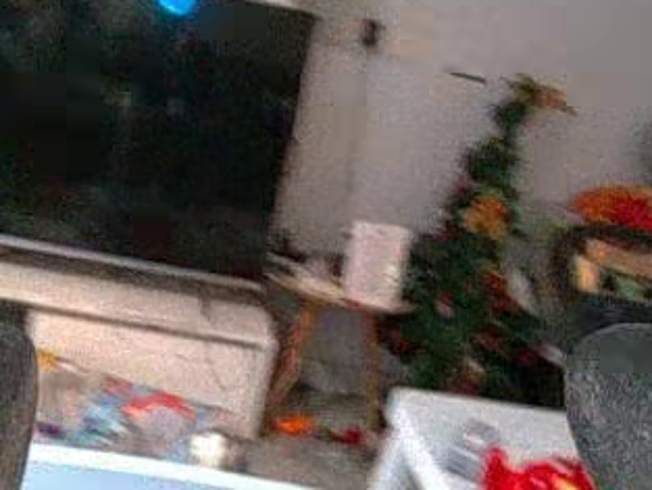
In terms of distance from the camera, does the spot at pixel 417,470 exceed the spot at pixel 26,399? yes
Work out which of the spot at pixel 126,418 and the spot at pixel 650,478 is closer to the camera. the spot at pixel 650,478
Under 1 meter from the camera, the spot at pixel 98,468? yes
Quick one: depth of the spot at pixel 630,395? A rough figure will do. about 0.09 meters
